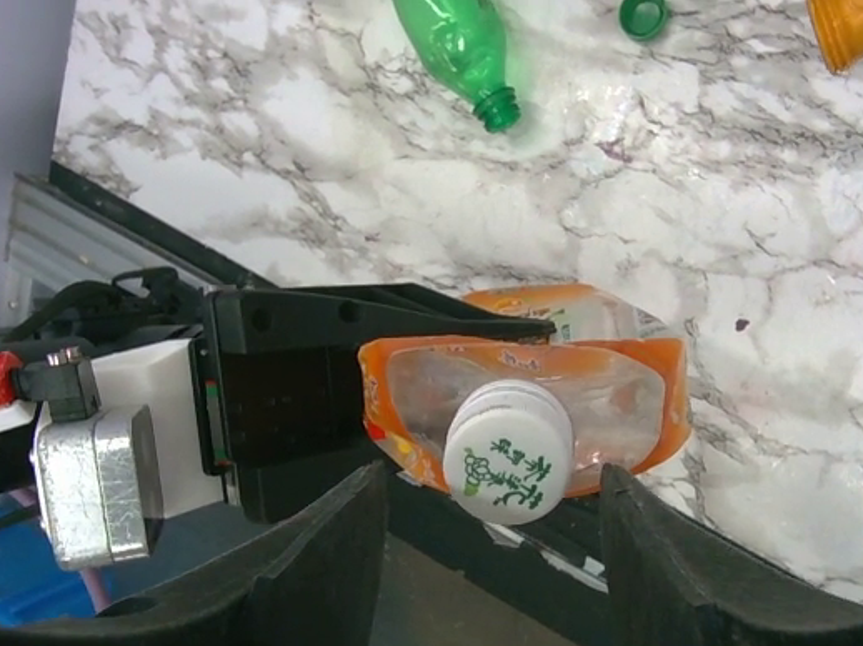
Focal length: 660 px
If I crop a thin strip at a time from the right side, which of the slim green bottle at <453, 29> or the orange bottle at <853, 24> stays in the picture longer? -> the slim green bottle
If a left-to-right scan line sweeps across the photo, does it pass the gripper after or before the orange bottle at <853, 24>? -> before
For a time-of-flight sensor at the lens, would the orange bottle at <853, 24> or the slim green bottle at <453, 29> return its echo earlier? Answer the slim green bottle at <453, 29> or the orange bottle at <853, 24>. -> the orange bottle
Would the orange bottle at <853, 24> need a longer hook than the slim green bottle at <453, 29> to pull it in to the camera? -> no
